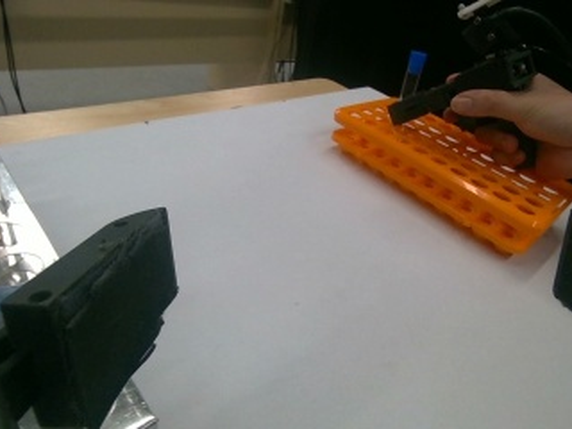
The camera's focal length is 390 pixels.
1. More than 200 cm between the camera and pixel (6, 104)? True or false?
False
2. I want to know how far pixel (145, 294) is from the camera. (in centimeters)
8.0 cm
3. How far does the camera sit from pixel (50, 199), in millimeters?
316 mm
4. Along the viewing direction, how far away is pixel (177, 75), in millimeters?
2144 mm
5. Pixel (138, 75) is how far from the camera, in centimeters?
205.0 cm
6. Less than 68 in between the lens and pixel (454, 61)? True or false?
True
